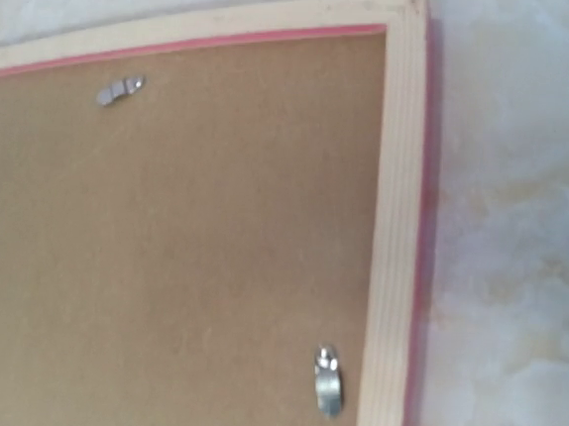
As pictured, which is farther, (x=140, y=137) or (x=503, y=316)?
(x=140, y=137)

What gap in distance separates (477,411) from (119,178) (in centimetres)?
16.6

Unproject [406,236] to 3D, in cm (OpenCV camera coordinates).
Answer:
(4.0, 0.8, 16.3)

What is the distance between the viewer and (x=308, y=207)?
179 mm

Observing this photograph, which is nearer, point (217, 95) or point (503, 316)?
point (503, 316)

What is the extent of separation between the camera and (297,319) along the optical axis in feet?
0.564

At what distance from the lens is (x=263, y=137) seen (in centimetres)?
19.0

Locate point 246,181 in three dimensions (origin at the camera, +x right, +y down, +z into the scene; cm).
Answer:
(-1.4, -1.2, 18.9)

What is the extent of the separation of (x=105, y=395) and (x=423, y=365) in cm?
12.5

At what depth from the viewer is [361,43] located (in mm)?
184

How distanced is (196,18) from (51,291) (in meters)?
0.137

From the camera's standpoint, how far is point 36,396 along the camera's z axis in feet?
0.670

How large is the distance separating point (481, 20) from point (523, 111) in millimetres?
40

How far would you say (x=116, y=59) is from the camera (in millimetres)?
225

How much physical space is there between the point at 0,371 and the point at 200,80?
0.164 m

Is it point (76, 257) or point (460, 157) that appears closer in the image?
point (460, 157)

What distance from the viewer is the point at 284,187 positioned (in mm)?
183

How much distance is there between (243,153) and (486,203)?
9.0 cm

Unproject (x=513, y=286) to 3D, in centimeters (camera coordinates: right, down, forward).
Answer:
(7.6, 2.4, 15.7)

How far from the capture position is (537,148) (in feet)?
0.534

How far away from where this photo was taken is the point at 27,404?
0.205 metres
